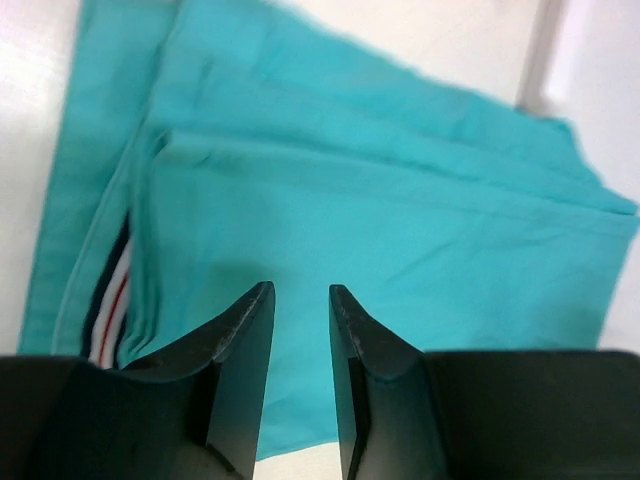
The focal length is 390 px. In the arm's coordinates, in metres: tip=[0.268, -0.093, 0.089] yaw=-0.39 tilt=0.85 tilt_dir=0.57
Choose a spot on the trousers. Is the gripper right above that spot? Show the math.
Trousers: at (380, 230)
Spot straight below the gripper: (240, 258)
Gap right in the image ~ 0.091 m
Gap up in the image ~ 0.006 m
Image right, in the arm's axes = (cos(yaw), sin(yaw)) = (cos(-0.39), sin(-0.39)) = (0.925, -0.380)
Image up, in the arm's axes = (-sin(yaw), cos(yaw)) = (0.380, 0.925)
Move = gap right * image right + gap up * image up = 0.091 * (0.925, -0.380) + 0.006 * (0.380, 0.925) = (0.086, -0.029) m
Target = tip + move = (0.268, -0.093) + (0.086, -0.029) = (0.354, -0.122) m
Length of the move = sqrt(0.086**2 + (-0.029)**2) = 0.091 m
Lined up (within 0.02 m)? 0.091 >= 0.02, so no
